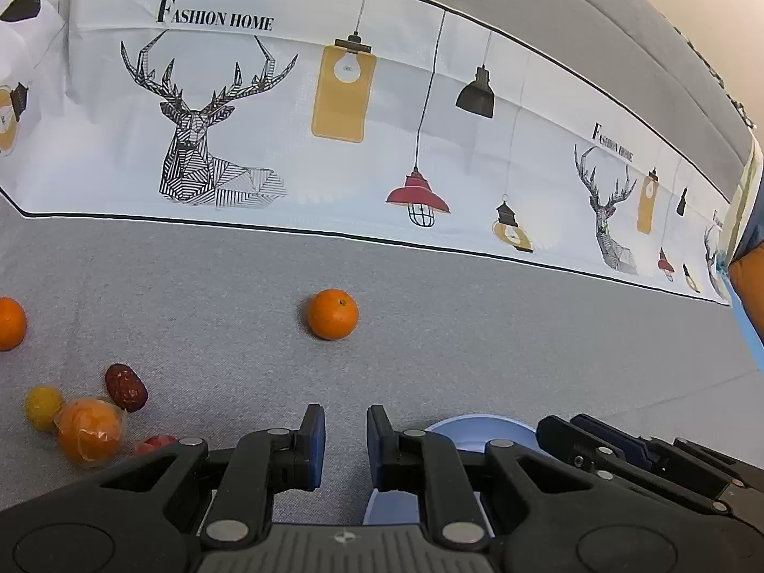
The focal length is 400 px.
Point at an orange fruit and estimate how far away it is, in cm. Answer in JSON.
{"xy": [334, 313], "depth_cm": 29.5}
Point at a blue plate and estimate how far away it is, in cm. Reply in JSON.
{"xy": [468, 432], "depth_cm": 27.3}
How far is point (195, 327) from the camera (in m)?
0.275
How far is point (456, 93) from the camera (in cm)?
42.2
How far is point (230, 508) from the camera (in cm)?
6.7
